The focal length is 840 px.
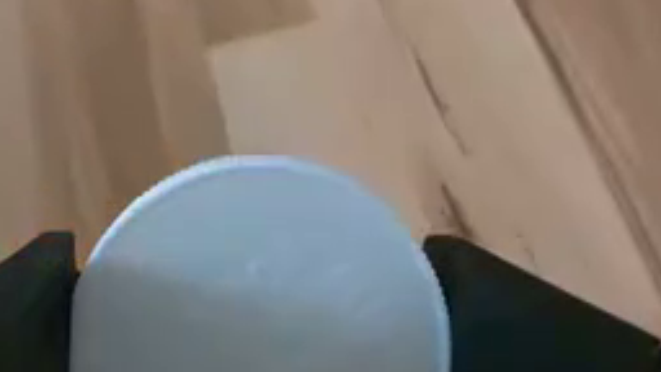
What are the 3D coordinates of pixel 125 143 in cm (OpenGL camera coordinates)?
(-5.7, 1.2, -22.7)

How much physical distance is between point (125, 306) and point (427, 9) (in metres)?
0.17

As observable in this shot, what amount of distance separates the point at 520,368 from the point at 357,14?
17.0 centimetres

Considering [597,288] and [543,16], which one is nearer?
[597,288]

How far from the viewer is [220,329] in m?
0.10

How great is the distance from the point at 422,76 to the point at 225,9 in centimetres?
5.9

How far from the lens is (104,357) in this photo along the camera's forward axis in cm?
9.7

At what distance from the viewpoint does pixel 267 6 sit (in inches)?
9.50

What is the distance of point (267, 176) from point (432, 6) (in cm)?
15.6

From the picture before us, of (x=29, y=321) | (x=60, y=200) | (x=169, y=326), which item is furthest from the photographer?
(x=60, y=200)

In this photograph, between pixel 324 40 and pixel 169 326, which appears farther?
pixel 324 40

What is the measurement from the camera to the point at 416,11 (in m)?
0.24

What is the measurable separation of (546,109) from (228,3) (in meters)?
0.09

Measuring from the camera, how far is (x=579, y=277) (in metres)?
0.22

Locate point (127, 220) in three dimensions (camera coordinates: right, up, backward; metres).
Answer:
(-0.024, -0.004, -0.098)

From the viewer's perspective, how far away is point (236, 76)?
0.769 ft

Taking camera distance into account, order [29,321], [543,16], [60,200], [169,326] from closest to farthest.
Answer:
[29,321]
[169,326]
[60,200]
[543,16]

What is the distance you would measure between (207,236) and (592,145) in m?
0.16

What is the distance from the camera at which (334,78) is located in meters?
0.23

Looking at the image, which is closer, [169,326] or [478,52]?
[169,326]

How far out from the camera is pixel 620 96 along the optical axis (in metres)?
0.24

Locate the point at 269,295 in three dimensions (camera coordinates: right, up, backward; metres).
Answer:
(-0.007, -0.013, -0.099)

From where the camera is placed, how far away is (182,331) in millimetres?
98
